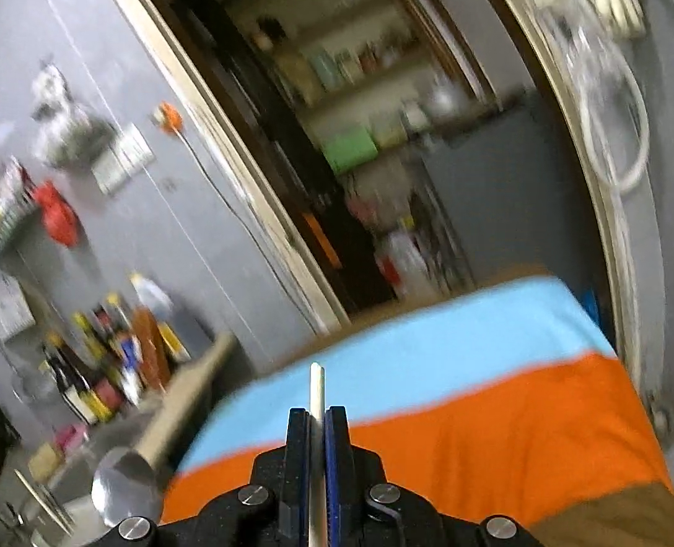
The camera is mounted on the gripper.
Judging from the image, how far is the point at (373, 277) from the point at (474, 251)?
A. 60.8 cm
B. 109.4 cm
A
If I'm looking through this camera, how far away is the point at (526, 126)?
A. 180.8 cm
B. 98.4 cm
B
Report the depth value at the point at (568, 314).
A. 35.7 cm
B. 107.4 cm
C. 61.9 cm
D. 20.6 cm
A
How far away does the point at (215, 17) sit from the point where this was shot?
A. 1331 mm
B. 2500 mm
A
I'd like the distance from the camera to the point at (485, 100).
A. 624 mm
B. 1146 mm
B
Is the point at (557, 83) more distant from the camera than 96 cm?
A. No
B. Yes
A
